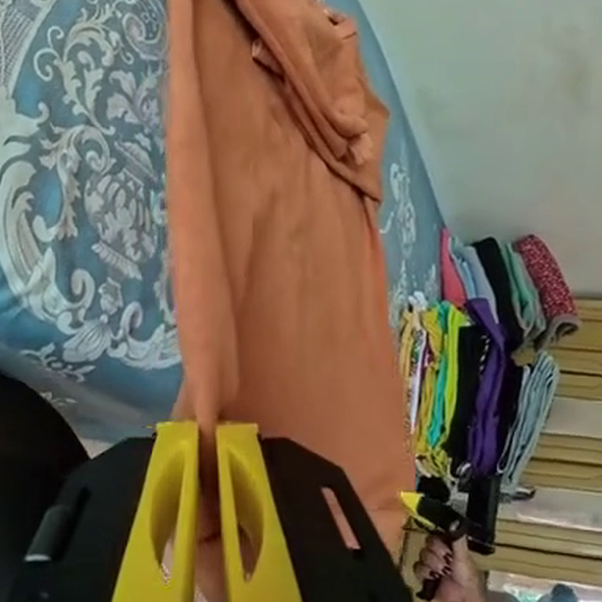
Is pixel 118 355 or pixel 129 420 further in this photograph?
pixel 129 420

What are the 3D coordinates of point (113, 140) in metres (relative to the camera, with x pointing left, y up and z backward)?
(0.138, 0.134, -0.327)

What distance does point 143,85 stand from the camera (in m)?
0.364

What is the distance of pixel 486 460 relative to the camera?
1.006 metres

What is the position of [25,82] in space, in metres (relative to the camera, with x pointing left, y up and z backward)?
(0.173, 0.164, -0.255)

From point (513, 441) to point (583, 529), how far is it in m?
0.873

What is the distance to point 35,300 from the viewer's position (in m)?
0.247

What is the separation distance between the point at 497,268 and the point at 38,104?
5.680ft

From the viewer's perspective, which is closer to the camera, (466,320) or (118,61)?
(118,61)

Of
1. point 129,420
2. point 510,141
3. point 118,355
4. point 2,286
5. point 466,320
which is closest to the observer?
point 2,286

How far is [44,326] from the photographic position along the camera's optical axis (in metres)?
0.262

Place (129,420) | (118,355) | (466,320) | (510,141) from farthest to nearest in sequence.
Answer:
1. (510,141)
2. (466,320)
3. (129,420)
4. (118,355)

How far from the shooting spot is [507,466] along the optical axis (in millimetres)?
1310

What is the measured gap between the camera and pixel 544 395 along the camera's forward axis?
4.587 feet

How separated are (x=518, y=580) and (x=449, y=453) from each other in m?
1.283

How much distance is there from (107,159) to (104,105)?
4.8 cm

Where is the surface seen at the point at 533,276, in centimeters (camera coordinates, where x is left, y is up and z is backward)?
(-93.4, 14.5, -171.4)

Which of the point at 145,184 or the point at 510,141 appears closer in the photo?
the point at 145,184

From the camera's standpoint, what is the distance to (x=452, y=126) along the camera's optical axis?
1.430m

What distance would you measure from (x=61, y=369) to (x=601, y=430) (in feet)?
7.536

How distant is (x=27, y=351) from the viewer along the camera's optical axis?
27.7 centimetres

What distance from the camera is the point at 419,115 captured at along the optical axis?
1.408m

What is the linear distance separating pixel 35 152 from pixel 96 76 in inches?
4.00
